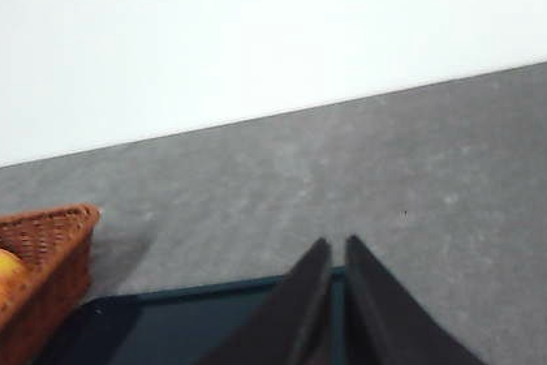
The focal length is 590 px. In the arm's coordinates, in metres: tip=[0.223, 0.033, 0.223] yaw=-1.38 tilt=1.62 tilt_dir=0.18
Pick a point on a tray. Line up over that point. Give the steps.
Tray: at (168, 346)
Where the gripper would land: below the image
Error right in the image ≈ -0.186 m
Error up in the image ≈ 0.249 m
Image right, in the arm's axes = (cos(yaw), sin(yaw)) = (cos(-1.38), sin(-1.38)) = (0.190, -0.982)
Image up, in the arm's axes = (-sin(yaw), cos(yaw)) = (0.982, 0.190)
Move = error right × image right + error up × image up = -0.186 × (0.190, -0.982) + 0.249 × (0.982, 0.190) = (0.209, 0.230) m
New position = tip + move = (0.223, 0.033) + (0.209, 0.230) = (0.432, 0.263) m
Length of the move = √(0.209² + 0.230²) = 0.311 m
Already lined up (within 0.02 m)? 0.311 ≥ 0.02, so no
